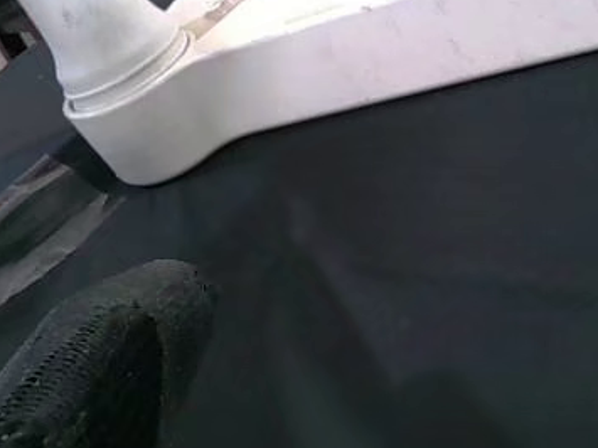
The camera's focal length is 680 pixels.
The camera is separated from the spot at (389,415) by 15.0 centimeters.
The depth of the spot at (413,41) is 22.0 centimeters.
The real-world distance between the spot at (268,337) and the spot at (423,93) is approximately 10.8 centimeters.
Seen from the camera, the spot at (182,234) lies at a depth of 23.7 centimeters.
When the spot at (268,337) and the spot at (273,142) are compared by distance to the camera, the closer is the spot at (268,337).
Between the spot at (342,319) and the spot at (423,93), the one that comes first in depth is the spot at (342,319).
